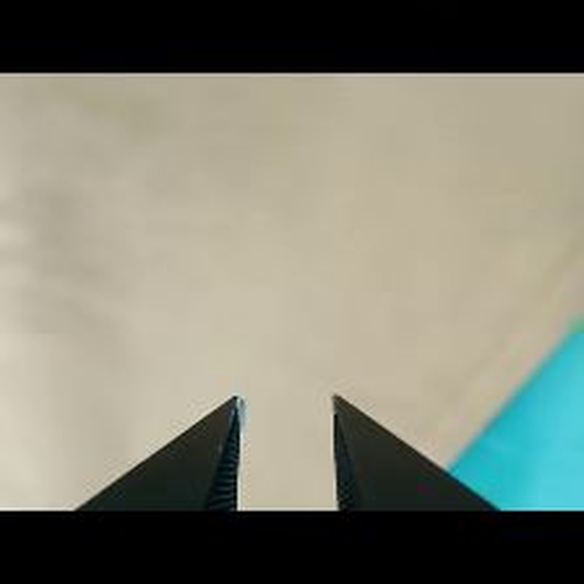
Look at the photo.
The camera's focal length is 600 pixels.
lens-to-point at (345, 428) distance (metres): 0.15
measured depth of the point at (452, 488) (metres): 0.11
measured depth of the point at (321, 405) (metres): 0.35
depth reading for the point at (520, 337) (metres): 0.29
